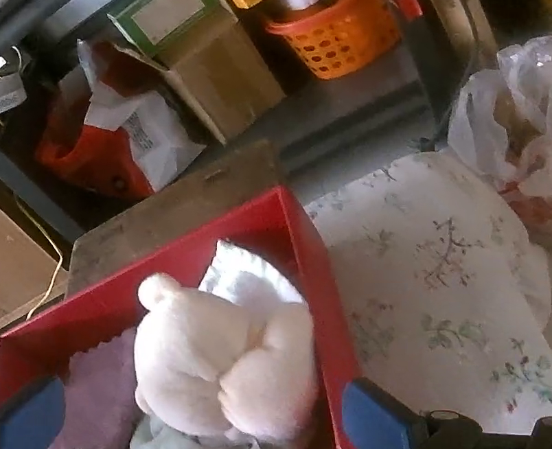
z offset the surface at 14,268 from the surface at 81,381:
354 mm
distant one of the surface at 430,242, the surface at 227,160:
the surface at 227,160
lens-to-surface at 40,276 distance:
750 mm
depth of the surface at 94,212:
765 mm
